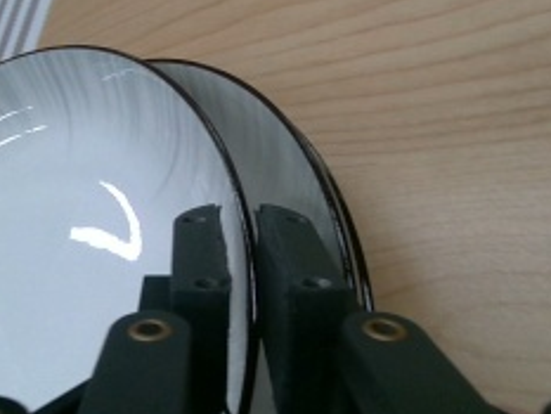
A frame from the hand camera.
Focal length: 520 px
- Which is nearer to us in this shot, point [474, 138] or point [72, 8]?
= point [474, 138]
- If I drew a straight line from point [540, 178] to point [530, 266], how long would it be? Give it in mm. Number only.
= 21
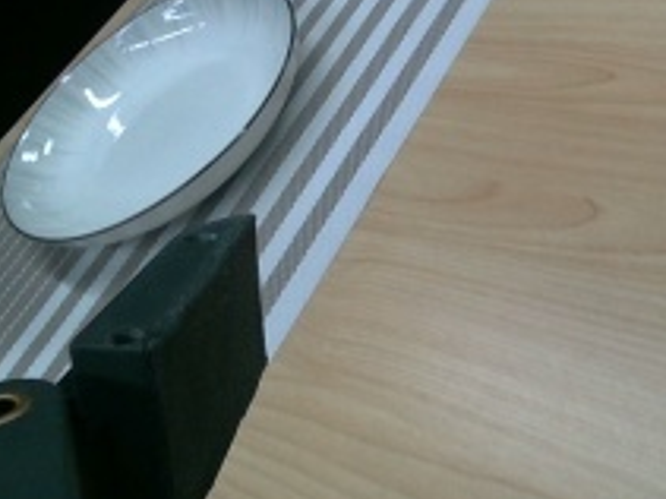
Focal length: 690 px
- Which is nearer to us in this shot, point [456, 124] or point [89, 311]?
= point [456, 124]
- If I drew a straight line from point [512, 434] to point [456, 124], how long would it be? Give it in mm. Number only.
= 137
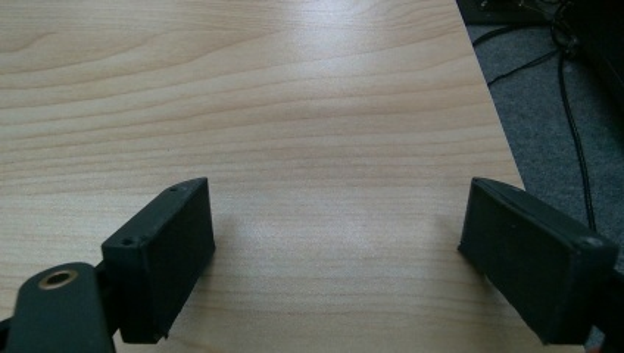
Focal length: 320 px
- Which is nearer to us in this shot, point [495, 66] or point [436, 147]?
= point [436, 147]
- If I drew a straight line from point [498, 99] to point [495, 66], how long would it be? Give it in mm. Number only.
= 148
